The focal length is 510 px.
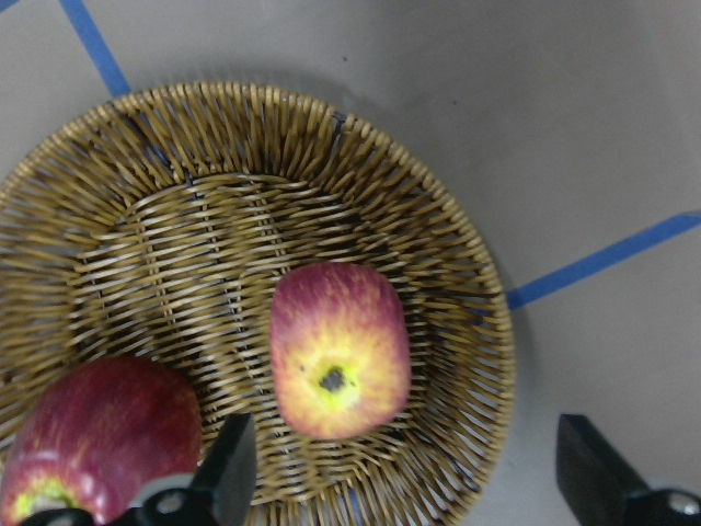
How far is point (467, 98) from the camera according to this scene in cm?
24.5

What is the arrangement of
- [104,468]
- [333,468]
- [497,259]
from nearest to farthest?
1. [104,468]
2. [497,259]
3. [333,468]

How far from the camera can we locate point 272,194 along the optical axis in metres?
0.254

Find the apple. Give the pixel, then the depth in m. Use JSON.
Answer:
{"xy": [340, 365], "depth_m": 0.213}

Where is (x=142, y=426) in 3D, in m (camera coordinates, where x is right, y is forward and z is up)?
(-0.095, 0.223, -0.072)

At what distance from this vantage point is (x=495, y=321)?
0.233 m

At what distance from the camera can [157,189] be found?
250 millimetres

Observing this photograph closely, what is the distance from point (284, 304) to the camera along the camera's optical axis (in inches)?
8.79

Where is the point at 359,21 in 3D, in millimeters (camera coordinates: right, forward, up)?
(0, 237, 112)

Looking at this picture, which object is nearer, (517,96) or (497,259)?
(517,96)

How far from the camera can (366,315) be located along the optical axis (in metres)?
0.215

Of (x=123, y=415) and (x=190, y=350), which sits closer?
(x=123, y=415)

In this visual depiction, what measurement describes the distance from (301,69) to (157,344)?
0.160 meters

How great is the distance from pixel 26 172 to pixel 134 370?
99 millimetres

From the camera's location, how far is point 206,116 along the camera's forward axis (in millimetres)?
224

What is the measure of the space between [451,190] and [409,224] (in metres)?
0.032

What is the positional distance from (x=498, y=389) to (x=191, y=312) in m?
0.160

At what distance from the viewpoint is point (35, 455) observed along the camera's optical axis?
0.207m
